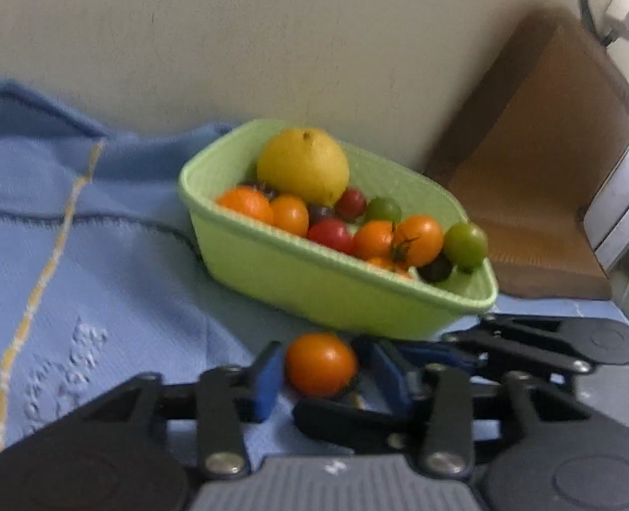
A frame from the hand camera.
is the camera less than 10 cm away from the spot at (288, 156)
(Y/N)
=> N
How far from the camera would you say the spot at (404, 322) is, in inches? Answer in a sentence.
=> The spot at (404, 322) lies at roughly 6.6 in from the camera.
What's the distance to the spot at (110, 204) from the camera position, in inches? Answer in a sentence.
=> From where the picture was taken, the spot at (110, 204) is about 7.3 in away.
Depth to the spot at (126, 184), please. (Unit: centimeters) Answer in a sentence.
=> The distance from the camera to the spot at (126, 184) is 21.3 cm.
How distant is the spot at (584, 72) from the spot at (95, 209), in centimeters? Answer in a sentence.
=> The spot at (95, 209) and the spot at (584, 72) are 44.6 cm apart.
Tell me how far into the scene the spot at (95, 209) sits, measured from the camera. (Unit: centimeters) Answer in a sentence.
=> The camera sees the spot at (95, 209) at a depth of 18.0 cm.
